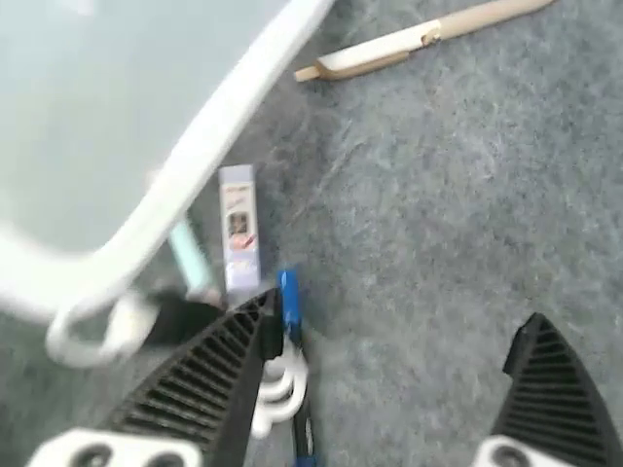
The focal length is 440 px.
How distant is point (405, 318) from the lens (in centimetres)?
22.9

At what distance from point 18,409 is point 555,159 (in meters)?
0.309

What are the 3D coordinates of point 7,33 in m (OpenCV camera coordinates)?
(-0.165, -0.106, 0.230)

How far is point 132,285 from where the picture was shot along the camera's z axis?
228mm

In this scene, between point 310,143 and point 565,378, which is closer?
point 565,378

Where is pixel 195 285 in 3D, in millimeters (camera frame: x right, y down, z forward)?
(-65, 27, 228)

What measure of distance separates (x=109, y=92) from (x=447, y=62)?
0.578 feet

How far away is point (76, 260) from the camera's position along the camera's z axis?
0.746 ft

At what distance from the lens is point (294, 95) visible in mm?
229

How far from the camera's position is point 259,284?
0.228 metres

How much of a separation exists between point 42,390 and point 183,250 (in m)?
0.103

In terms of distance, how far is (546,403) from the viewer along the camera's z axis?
0.280ft

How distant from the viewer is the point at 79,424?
22.7 cm

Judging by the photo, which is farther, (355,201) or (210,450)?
(355,201)

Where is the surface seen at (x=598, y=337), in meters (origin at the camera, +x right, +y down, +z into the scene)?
(0.145, 0.054, 0.230)

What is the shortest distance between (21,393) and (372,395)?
0.182 metres

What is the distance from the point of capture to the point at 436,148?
0.229 metres

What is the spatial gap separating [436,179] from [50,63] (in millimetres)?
211

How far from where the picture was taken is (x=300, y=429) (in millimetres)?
224

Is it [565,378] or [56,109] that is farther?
[56,109]

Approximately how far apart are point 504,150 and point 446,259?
6.5 cm
